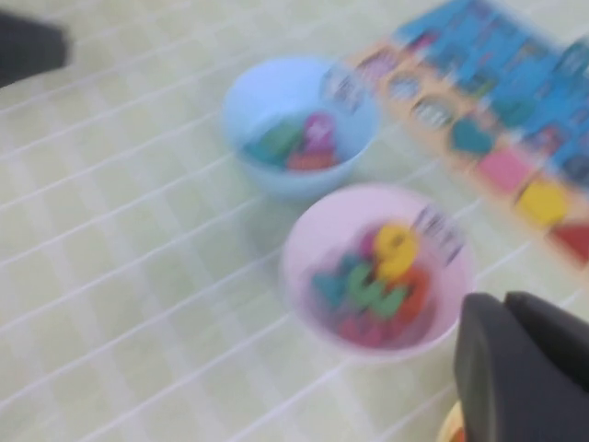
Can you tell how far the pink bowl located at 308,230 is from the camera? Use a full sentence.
The z-distance from the camera to the pink bowl located at 308,230 is 15.3 in.

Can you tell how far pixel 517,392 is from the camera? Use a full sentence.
The z-distance from the camera to pixel 517,392 is 3.0 in.

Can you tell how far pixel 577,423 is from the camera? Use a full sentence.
The z-distance from the camera to pixel 577,423 is 2.7 in.

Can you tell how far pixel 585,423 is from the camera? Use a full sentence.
The z-distance from the camera to pixel 585,423 is 2.7 in.

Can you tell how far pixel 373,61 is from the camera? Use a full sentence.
The z-distance from the camera to pixel 373,61 is 20.8 in.

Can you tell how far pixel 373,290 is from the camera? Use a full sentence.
The z-distance from the camera to pixel 373,290 is 15.0 in.

